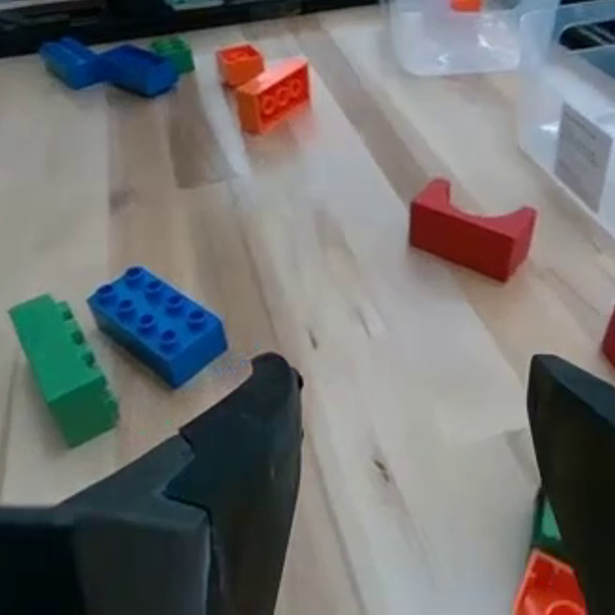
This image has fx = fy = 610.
Question: Is the blue brick seen at (164, 327) too broad to fit between fingers with a 50 millimeters opening?
a) No
b) Yes
Answer: a

Question: hey, quick one: which side does the blue brick seen at (164, 327) need to scoot toward to be centred horizontally in the picture?
a) right
b) left
Answer: a

